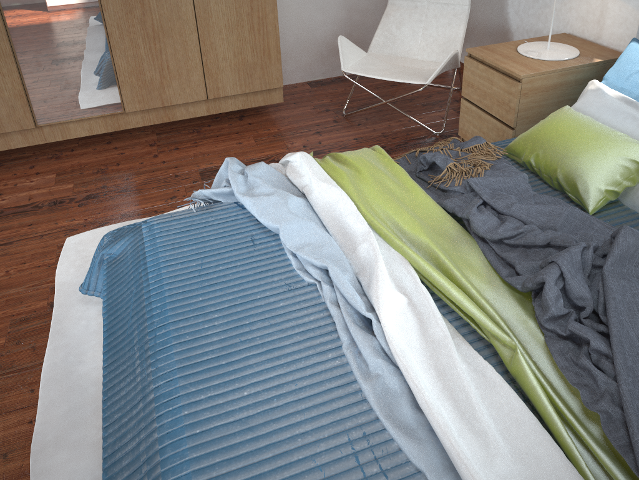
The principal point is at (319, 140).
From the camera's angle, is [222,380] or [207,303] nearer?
[222,380]

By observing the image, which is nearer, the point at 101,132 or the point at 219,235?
the point at 219,235

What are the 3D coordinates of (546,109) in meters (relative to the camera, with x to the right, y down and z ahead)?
(1.04, -0.14, 2.49)

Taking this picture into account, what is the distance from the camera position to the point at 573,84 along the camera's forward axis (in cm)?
248

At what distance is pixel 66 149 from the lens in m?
3.06

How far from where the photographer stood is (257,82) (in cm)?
308

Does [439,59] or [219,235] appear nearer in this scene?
[219,235]

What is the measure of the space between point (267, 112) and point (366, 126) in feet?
2.14

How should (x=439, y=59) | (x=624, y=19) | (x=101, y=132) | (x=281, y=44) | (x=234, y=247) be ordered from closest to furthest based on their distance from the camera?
(x=234, y=247), (x=624, y=19), (x=101, y=132), (x=439, y=59), (x=281, y=44)

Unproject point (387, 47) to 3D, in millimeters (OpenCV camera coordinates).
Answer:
(424, -581, 3375)

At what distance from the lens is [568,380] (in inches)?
44.5

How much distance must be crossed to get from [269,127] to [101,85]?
3.09ft

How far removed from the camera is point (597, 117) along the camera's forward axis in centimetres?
203

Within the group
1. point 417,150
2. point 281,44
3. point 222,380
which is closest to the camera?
point 222,380

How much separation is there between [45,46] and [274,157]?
1245 mm

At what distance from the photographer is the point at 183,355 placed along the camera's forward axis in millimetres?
1348

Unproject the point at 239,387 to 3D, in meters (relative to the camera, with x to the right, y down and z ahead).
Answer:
(-0.18, 0.57, 1.26)

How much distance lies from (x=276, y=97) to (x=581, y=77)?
1.62 m

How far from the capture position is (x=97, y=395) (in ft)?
5.27

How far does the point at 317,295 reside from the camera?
1517 mm

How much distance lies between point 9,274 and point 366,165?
1451mm

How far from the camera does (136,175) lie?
9.04ft

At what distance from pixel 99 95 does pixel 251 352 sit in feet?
6.35
